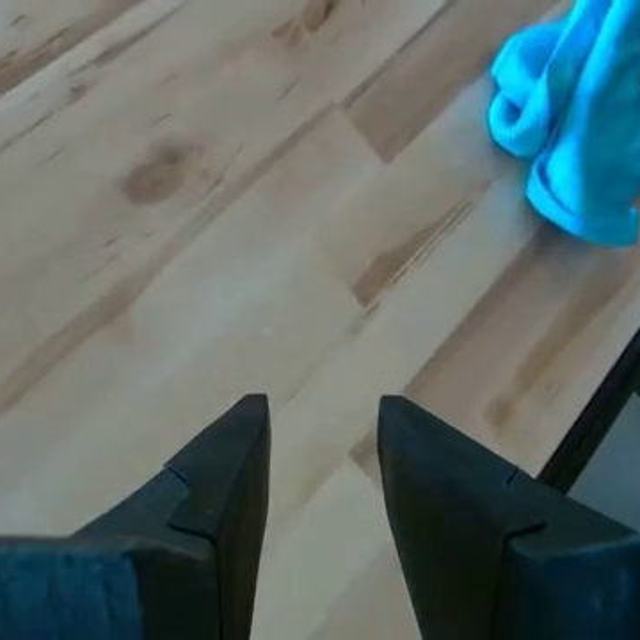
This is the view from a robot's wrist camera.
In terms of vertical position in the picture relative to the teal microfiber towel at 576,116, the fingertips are further down.
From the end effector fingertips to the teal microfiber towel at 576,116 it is 0.29 m.
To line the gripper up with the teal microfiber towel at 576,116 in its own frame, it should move 0.15 m right and 0.06 m up.
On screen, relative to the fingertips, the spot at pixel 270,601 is lower.
